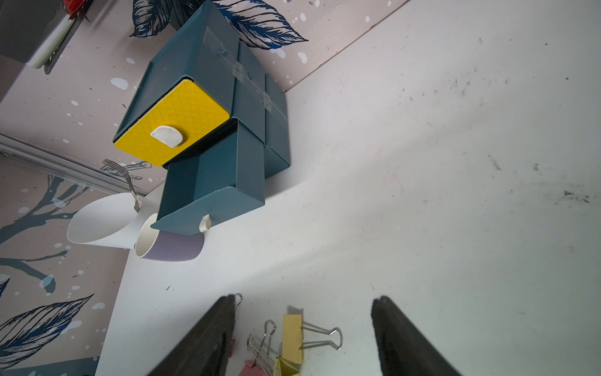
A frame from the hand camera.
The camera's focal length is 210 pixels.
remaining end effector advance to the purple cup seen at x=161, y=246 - 0.24 m.
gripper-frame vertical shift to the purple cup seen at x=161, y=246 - 0.18 m down.
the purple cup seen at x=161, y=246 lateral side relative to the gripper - Left.
